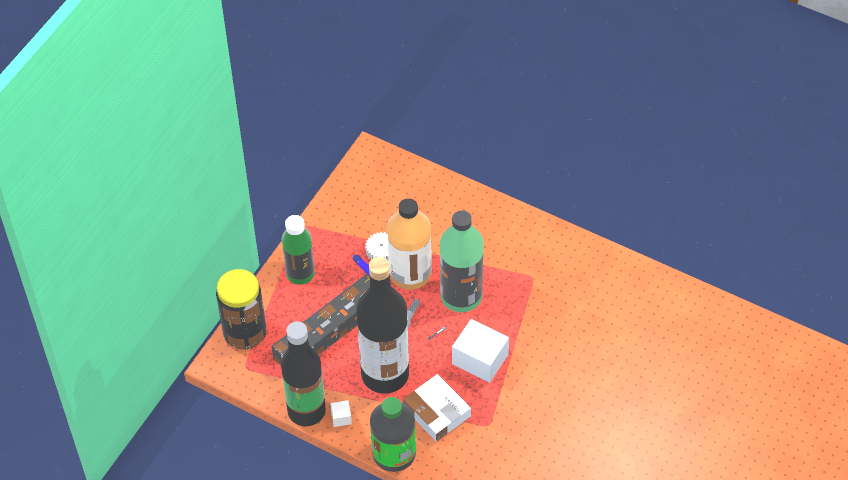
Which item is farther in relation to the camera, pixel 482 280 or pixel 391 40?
pixel 391 40

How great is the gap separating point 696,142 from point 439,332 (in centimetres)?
120.2

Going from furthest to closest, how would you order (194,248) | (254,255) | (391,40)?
1. (391,40)
2. (254,255)
3. (194,248)

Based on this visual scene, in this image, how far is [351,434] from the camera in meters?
2.999

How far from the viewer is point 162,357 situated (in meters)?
3.684

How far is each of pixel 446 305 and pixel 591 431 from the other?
0.320 metres

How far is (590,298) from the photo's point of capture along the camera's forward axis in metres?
3.139

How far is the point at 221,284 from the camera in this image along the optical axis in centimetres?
299.7

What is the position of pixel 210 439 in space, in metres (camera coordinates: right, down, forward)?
(-0.408, 0.381, 3.708)

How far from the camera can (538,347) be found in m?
3.086

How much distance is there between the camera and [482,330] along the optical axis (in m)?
3.042

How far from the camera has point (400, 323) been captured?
9.504 feet

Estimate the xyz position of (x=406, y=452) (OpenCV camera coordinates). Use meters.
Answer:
(-0.026, 0.320, 2.925)

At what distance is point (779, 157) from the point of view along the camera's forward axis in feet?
13.387

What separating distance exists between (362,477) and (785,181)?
43.68 inches

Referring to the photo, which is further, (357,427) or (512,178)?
(512,178)

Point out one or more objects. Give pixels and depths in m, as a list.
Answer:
- box [437, 407]: 2.993 m

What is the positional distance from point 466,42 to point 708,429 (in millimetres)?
1510
